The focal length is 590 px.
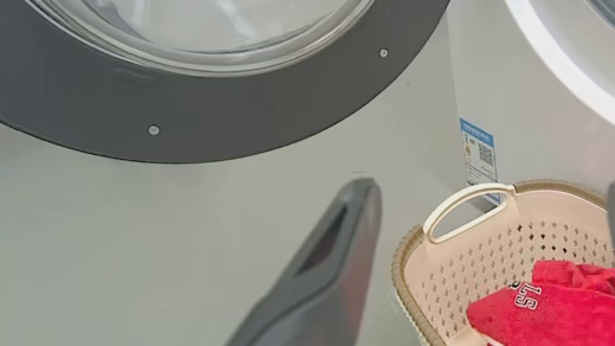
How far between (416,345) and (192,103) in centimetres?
34.5

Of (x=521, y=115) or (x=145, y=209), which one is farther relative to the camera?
(x=145, y=209)

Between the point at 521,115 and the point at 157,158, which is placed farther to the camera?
the point at 521,115

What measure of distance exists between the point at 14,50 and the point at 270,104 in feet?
0.60

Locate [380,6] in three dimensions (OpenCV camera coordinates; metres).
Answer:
(0.062, -0.149, 0.518)

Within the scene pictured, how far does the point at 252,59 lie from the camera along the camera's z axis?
18.92 inches

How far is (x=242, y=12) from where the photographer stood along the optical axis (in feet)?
1.55

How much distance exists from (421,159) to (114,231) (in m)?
0.47

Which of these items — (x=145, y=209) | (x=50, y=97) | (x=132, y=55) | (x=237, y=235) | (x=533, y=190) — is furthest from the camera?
(x=145, y=209)

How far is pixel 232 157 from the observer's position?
0.55m

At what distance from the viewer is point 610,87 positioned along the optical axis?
0.50m

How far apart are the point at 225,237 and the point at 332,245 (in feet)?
2.63

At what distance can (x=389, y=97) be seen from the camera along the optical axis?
1136 millimetres

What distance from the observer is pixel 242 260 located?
2.749 ft

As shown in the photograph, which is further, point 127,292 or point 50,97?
point 127,292

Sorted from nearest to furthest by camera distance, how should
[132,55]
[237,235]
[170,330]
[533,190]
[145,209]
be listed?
[132,55] < [533,190] < [170,330] < [237,235] < [145,209]

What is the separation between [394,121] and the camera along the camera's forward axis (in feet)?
3.50

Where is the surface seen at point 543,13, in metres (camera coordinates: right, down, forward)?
(0.227, -0.162, 0.542)

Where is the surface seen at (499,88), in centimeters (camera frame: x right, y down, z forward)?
(20.8, -9.8, 62.3)

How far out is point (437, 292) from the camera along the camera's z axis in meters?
0.57

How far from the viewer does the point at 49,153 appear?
4.045ft

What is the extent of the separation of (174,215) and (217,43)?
539 mm

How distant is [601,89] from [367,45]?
22.6 centimetres
